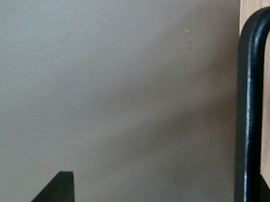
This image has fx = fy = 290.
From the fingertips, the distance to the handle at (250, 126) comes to 2.8 inches.
